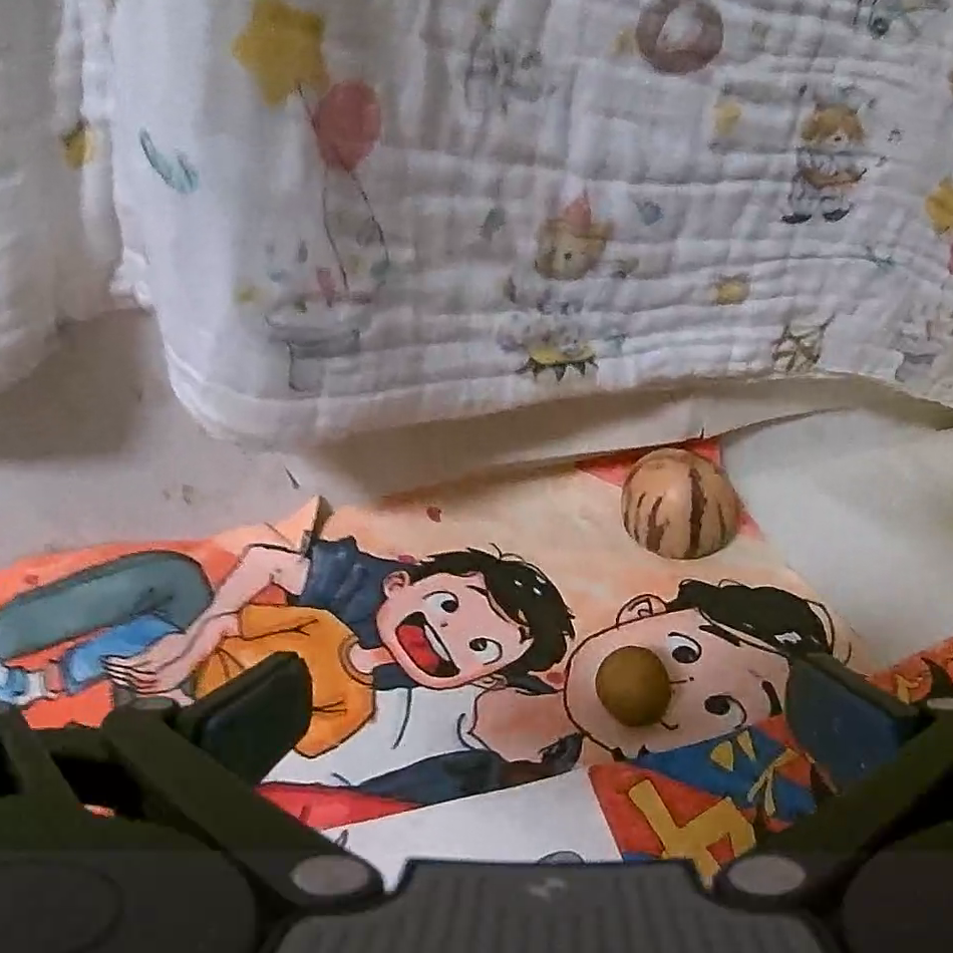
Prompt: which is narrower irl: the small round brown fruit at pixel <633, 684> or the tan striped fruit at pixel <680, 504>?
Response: the small round brown fruit

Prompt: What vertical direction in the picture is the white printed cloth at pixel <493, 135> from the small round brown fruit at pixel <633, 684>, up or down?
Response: up

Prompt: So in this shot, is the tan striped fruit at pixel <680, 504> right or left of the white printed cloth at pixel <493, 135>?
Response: right

